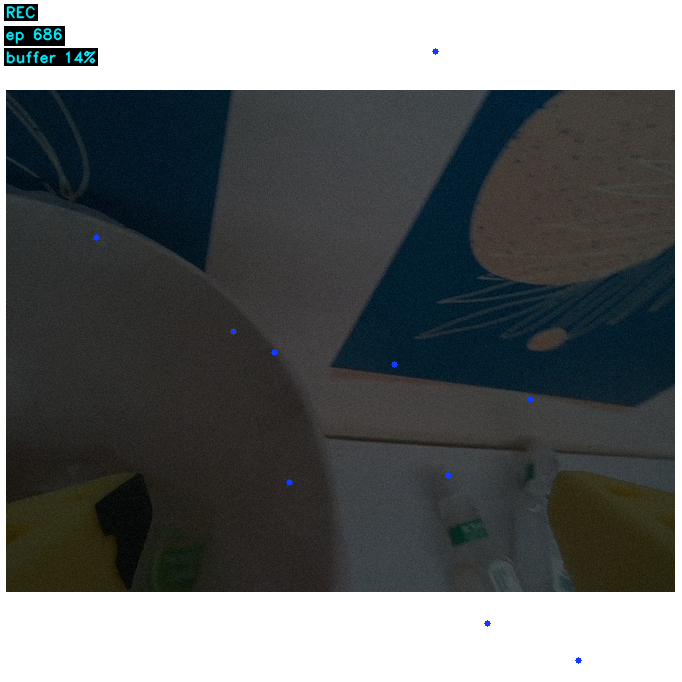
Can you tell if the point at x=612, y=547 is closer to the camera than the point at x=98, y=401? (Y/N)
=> Y
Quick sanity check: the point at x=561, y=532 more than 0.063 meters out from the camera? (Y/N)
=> Y
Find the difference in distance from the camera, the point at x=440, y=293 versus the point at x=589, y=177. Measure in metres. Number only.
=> 0.072
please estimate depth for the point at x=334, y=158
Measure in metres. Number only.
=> 0.230
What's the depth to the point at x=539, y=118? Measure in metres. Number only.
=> 0.222
